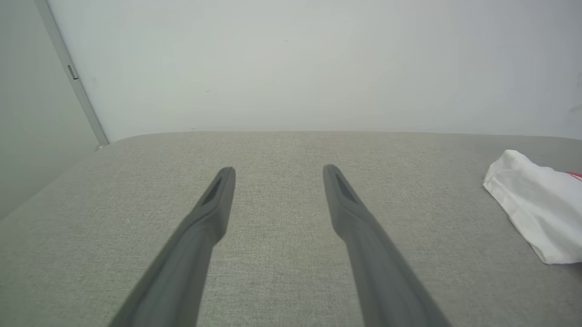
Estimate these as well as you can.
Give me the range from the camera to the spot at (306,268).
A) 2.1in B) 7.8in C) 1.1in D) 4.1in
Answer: B)
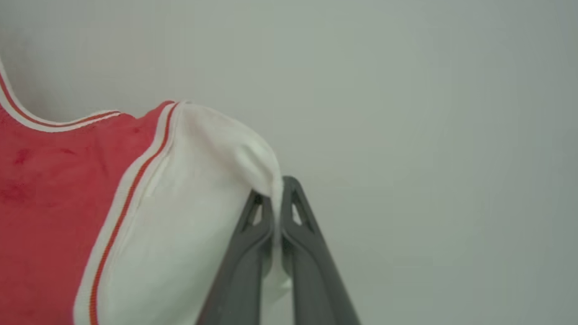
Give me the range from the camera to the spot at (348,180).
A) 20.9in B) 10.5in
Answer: B)
